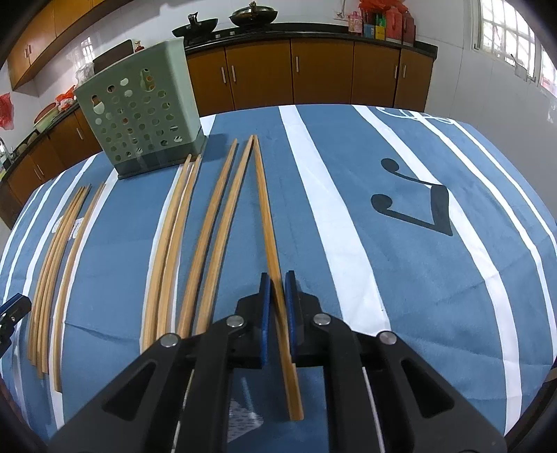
distance camera to the surface at <206, 178> - 0.203 meters.
farther of the surface at <275, 240> and the surface at <368, 59> - The surface at <368, 59>.
proximity winner the surface at <303, 334> vs the surface at <420, 266> - The surface at <303, 334>.
the surface at <426, 176> distance from viewpoint - 0.191 meters.
range to the surface at <418, 268> - 0.127 meters.
point-to-point distance the surface at <368, 59>–the surface at <426, 176> - 1.395 meters.
distance between the surface at <303, 334> and the surface at <206, 178> - 0.178 meters.
distance from the surface at <418, 268> to the surface at <420, 266> - 0.003 meters.
